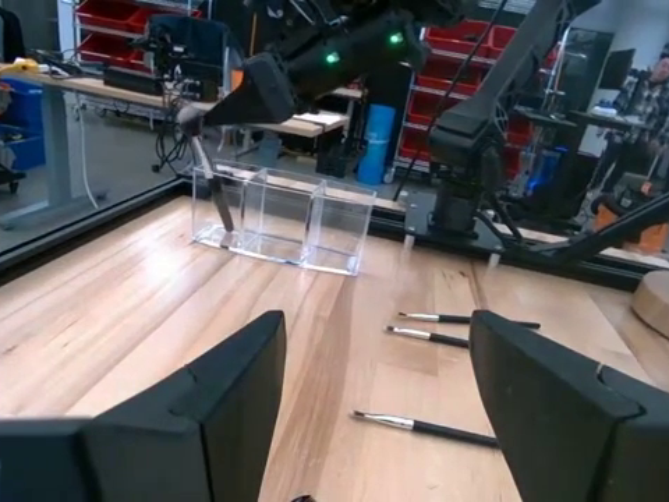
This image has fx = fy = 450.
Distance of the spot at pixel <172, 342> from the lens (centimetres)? ~31.8 cm
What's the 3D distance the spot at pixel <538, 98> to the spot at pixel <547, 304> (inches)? ~142.2 in
